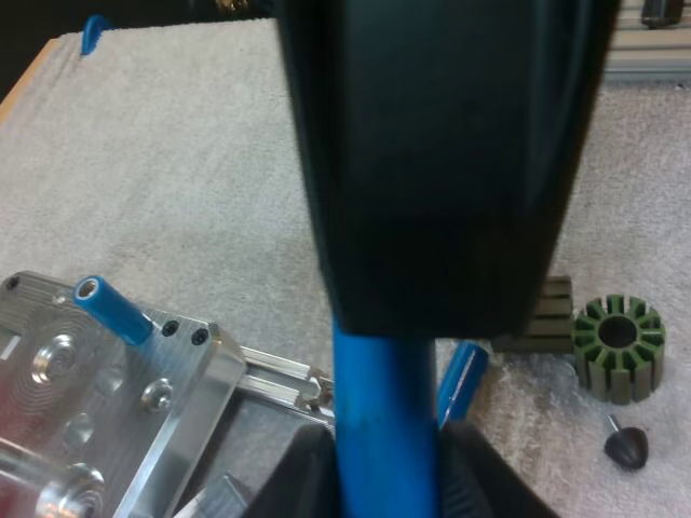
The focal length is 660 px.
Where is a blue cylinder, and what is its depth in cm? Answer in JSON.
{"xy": [94, 296], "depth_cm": 33.8}
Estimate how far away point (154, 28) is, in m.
0.68
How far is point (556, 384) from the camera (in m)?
0.34
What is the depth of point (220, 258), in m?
0.47
